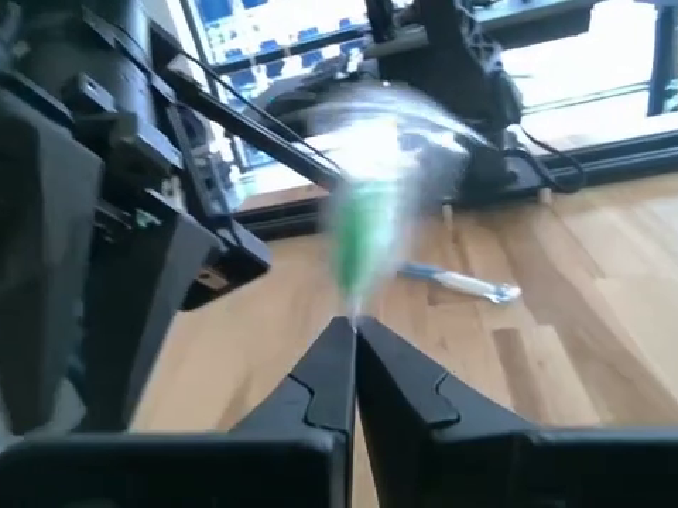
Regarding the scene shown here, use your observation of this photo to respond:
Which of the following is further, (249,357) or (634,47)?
(634,47)

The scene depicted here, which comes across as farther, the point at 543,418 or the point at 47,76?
the point at 543,418

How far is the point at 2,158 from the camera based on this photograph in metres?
0.113

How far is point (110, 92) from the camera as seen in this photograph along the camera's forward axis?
150mm

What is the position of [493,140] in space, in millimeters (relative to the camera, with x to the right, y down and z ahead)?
(170, -125, 512)

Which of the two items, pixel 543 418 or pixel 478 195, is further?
pixel 478 195

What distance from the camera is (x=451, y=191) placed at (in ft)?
1.761

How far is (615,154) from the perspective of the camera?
1.758 feet

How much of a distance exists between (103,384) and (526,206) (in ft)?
1.560

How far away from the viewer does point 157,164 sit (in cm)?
15.8

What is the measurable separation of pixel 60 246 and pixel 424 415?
98 millimetres

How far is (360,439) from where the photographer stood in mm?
293

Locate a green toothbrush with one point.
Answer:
(366, 226)

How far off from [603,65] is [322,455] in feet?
11.569

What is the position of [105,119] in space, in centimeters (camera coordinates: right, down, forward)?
(-7.5, -4.3, 14.3)

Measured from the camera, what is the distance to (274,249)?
1.831 feet

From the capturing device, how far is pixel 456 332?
36.2 centimetres

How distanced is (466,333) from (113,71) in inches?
11.66
